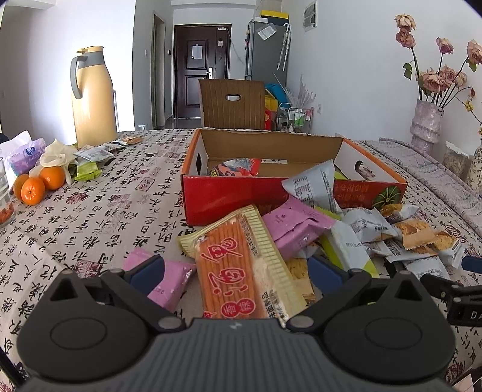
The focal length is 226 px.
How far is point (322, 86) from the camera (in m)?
1.725
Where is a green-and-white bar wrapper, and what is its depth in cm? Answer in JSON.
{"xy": [346, 250], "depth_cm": 19.1}
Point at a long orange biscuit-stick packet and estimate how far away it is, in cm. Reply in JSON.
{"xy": [241, 265], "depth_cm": 18.4}
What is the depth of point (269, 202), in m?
0.263
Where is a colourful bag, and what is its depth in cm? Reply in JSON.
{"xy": [238, 167], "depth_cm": 34.7}
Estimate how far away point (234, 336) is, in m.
0.053
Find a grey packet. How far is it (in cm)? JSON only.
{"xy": [314, 184], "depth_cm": 24.0}
